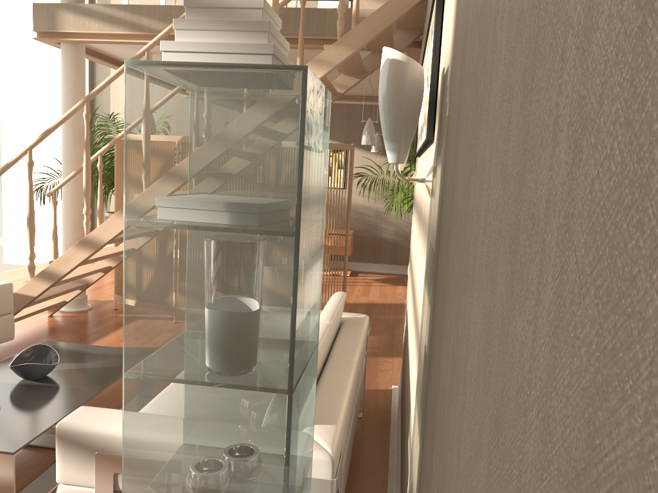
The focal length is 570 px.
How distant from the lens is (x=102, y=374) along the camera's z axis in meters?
2.96

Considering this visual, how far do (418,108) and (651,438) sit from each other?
4.10 ft

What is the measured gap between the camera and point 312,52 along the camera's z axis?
520 cm

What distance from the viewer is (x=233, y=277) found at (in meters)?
1.13

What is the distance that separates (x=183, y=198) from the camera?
1119 millimetres

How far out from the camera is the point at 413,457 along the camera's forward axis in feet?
5.01

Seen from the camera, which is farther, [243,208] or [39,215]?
[39,215]

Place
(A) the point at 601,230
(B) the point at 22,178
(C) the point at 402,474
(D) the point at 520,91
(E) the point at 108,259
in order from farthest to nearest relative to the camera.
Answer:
(B) the point at 22,178, (E) the point at 108,259, (C) the point at 402,474, (D) the point at 520,91, (A) the point at 601,230

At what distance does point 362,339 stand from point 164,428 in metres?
1.79

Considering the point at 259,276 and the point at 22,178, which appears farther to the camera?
the point at 22,178

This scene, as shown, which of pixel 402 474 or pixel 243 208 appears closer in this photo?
pixel 243 208

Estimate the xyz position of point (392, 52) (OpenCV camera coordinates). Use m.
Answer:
(0.15, -0.45, 1.33)

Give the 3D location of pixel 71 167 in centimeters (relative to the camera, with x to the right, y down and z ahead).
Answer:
(-232, -71, 513)

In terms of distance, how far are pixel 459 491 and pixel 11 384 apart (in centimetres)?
279

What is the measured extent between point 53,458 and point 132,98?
2231 millimetres

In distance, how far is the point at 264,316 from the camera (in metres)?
1.13

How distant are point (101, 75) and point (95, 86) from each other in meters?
0.18

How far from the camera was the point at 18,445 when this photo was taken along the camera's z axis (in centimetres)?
219

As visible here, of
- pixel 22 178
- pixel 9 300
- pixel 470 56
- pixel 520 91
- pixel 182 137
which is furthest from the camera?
pixel 22 178

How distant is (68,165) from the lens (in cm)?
512

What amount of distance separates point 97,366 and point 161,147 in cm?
232

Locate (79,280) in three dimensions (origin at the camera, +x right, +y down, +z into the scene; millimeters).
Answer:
(-2172, 294, 4959)

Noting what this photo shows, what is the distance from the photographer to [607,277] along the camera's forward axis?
0.72 feet
